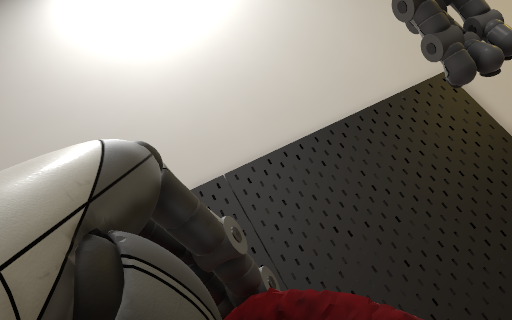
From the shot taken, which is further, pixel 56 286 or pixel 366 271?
pixel 366 271

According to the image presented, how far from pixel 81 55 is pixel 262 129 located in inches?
21.23

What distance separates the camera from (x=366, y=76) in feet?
3.456

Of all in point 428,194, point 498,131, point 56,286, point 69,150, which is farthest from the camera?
point 498,131

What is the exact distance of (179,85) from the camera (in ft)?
3.472

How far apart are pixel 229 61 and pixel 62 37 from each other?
473 mm

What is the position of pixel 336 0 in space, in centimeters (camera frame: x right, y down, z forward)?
(22.8, -45.2, 120.1)

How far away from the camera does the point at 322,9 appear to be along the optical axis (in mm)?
1184

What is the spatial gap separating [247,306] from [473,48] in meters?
0.179

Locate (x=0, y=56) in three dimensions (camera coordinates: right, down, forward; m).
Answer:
(-0.682, -0.276, 1.131)

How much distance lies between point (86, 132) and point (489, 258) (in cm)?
90.0

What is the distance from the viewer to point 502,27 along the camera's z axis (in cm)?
23.0

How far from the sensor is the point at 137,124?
1.001 m

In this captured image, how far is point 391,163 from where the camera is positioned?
0.910m

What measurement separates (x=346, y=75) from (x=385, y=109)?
0.140 meters

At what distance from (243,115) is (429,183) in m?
0.438

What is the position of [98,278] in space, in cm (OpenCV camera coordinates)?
(-2.9, 2.2, 7.9)

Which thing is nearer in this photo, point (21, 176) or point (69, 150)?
point (21, 176)

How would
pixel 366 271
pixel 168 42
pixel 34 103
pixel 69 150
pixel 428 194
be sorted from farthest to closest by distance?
pixel 168 42 > pixel 34 103 > pixel 428 194 > pixel 366 271 > pixel 69 150

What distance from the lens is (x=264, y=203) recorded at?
0.871 metres

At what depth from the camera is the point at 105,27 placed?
1.175 meters

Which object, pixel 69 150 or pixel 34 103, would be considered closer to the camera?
pixel 69 150

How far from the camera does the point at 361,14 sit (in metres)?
1.168
